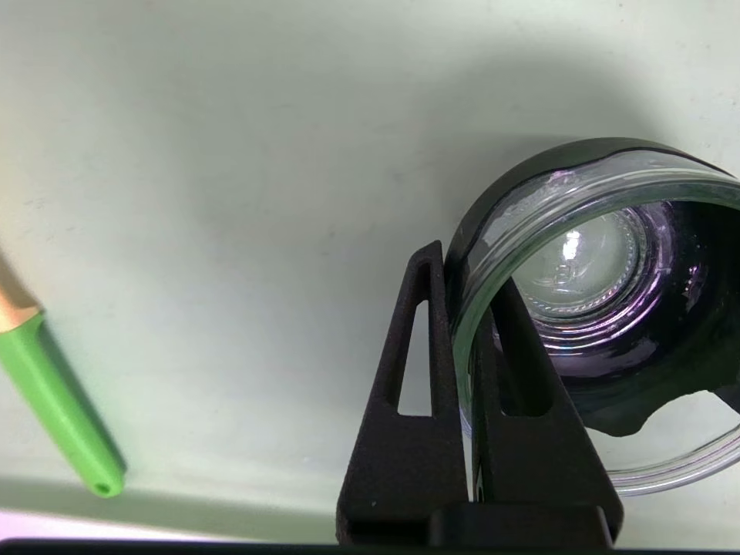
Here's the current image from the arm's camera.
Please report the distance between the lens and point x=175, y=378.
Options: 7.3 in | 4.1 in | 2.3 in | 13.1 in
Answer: 7.3 in
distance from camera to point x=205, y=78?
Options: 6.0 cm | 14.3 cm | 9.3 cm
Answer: 14.3 cm
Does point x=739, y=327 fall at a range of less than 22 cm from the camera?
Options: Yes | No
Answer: Yes
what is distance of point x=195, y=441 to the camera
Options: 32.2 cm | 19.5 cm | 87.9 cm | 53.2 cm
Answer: 19.5 cm
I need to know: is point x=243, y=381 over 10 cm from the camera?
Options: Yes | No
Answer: Yes
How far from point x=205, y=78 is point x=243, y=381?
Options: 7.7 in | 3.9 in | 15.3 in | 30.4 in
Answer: 3.9 in
